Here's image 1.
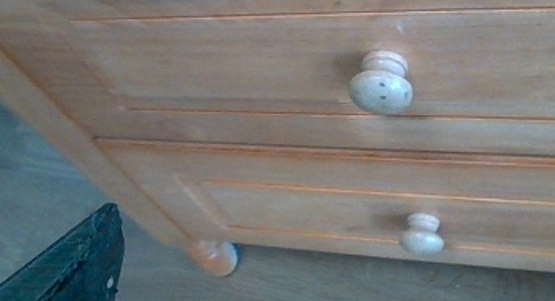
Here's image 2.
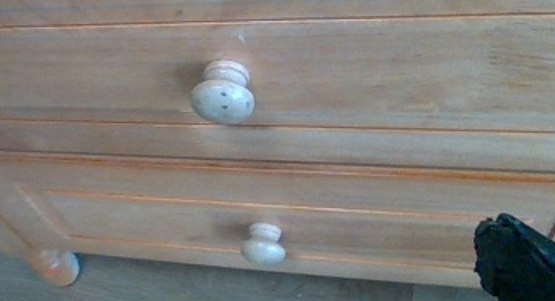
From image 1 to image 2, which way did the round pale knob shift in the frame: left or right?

left

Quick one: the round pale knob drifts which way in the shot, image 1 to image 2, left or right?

left

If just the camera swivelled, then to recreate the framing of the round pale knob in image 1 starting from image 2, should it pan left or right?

left

